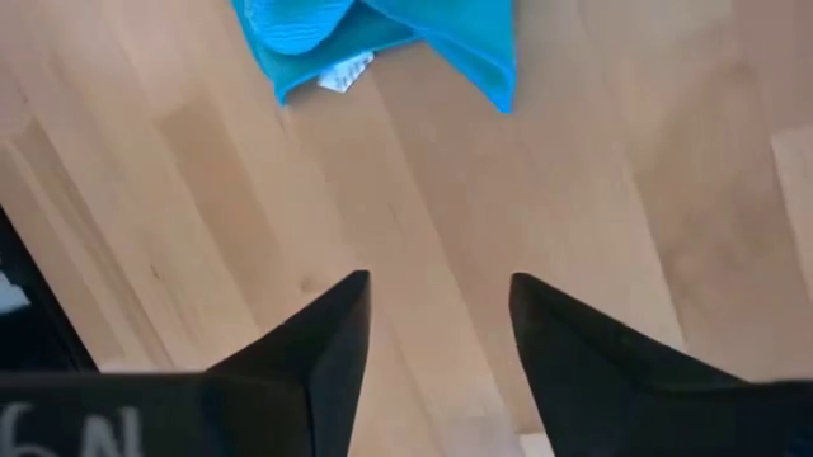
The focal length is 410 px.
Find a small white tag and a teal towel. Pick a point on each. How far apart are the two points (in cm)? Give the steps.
Small white tag: pixel (343, 74), depth ≈ 20.0 cm
Teal towel: pixel (380, 31), depth ≈ 18.3 cm
Difference across the image ≈ 2.3 cm
Depth difference = 20.0 − 18.3 = 1.7 cm
Distance = √(difference across the image² + depth difference²) = √(2.3² + 1.7²) = 2.9 cm
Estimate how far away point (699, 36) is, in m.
0.155
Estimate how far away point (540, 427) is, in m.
0.227
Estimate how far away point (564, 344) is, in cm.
7.7
